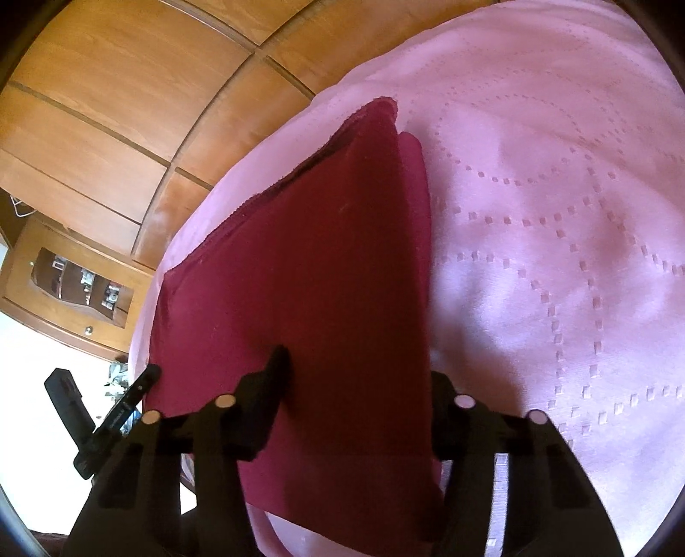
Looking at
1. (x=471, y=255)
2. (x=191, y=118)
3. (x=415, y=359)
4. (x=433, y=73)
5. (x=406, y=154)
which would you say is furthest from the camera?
(x=191, y=118)

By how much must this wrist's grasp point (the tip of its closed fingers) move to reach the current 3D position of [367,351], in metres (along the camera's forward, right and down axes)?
(-0.030, 0.010, -0.011)

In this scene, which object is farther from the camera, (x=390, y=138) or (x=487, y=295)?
(x=390, y=138)

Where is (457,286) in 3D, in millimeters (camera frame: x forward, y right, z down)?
(120, 58, 0)

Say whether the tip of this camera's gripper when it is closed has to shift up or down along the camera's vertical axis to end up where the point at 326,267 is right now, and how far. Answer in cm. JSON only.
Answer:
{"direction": "up", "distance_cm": 4.5}

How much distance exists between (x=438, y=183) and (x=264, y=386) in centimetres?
14.6

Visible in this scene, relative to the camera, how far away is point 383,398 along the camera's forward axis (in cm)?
8.9

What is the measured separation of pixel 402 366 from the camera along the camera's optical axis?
0.294 ft

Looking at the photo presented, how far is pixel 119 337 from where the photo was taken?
176.8 cm

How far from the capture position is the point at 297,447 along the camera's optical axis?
4.03 inches

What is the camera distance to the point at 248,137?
447 millimetres

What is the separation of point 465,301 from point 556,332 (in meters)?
0.05

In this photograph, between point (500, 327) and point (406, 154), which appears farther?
point (406, 154)

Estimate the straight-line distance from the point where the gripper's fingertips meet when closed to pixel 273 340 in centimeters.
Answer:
3.9

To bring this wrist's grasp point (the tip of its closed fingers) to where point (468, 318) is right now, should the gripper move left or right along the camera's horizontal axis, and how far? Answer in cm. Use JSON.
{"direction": "right", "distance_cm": 5.9}

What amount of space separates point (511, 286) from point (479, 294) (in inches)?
0.65

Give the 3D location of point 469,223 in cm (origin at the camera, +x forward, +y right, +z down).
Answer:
(12.5, 7.0, -3.3)

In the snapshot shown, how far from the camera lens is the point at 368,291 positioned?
0.352 feet

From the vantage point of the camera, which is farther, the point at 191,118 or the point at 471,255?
the point at 191,118

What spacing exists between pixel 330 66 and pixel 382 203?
0.36m

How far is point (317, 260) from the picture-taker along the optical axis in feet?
0.44

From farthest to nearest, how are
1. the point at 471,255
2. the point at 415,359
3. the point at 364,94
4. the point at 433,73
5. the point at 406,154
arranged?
the point at 364,94 → the point at 433,73 → the point at 406,154 → the point at 471,255 → the point at 415,359

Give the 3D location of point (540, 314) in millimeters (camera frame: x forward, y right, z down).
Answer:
(88, 86, 12)

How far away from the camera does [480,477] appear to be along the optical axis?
46 millimetres

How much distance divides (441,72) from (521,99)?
9.6 centimetres

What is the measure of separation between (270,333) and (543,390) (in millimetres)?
140

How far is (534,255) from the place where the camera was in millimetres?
97
